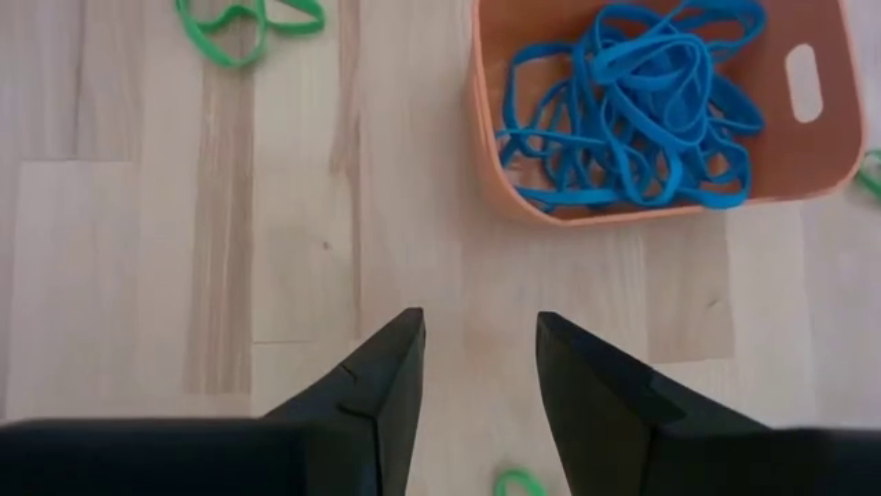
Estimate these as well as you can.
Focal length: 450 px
[INFO] the orange basket at pixel (805,150) L/R: right
[INFO] the orange basket at pixel (805,150) depth from viewpoint: 19.2 cm
